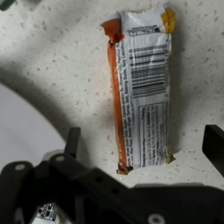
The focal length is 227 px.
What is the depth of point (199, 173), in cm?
21.1
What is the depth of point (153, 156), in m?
0.17
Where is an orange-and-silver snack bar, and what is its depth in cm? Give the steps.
Position in the image: (142, 93)
Endpoints: (136, 12), (153, 165)
Span in the image = √((153 − 136)² + (165 − 12)²) = 154 px
True span ≈ 10.9 cm
Depth = focal length × true span / span in the image = 227 × 10.9 / 154 = 16.1 cm
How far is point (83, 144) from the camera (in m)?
0.19
